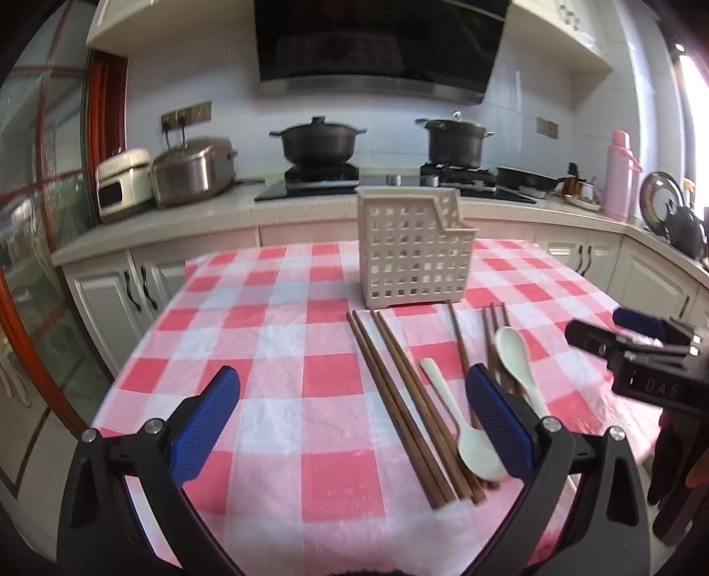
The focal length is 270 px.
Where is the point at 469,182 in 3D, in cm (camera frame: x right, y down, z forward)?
(37.2, -35.0, 77.3)

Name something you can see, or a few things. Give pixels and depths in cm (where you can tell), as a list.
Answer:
- glass door (40, 177)
- red-and-white checked table (274, 355): 28.4 cm
- kitchen counter (221, 213): 52.2 cm
- pink thermos (620, 175)
- rice cooker (190, 173): 65.0 cm
- cream slotted utensil holder (414, 257): 32.6 cm

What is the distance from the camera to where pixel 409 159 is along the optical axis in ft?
3.497

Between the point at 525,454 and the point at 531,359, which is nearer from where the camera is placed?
the point at 525,454

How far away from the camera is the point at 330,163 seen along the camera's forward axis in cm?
73.0

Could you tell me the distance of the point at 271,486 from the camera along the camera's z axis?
0.155m

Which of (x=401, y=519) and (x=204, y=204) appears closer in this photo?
(x=401, y=519)

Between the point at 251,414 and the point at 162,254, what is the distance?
21.87 inches

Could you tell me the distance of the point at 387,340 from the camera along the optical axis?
29.6 centimetres

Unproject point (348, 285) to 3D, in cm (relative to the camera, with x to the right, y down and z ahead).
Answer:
(-0.8, -1.0, 42.1)

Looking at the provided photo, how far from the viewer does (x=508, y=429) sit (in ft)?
0.236

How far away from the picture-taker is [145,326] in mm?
645

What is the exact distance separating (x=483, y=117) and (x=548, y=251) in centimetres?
74.1

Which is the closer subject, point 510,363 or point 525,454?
point 525,454

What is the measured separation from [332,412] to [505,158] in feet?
4.548

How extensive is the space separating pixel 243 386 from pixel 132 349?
77.4 centimetres

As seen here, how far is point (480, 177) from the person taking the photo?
0.764 meters

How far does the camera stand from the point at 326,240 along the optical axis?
0.595 metres
